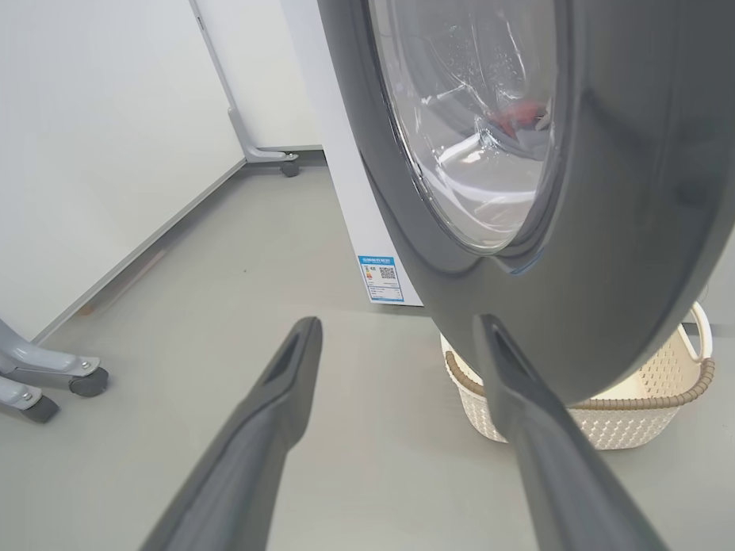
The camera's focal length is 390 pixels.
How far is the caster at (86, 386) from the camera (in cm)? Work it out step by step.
True size: about 6.5 cm
Endpoints: (73, 392), (108, 377)
Apparent size = sqrt((108 - 73)^2 + (392 - 377)^2) = 38 px
Depth = focal length * true size / apparent size = 390 * 6.5 / 38 = 66.7 cm
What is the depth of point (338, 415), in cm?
58.3
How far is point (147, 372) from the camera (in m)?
0.718
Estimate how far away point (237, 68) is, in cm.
113.5
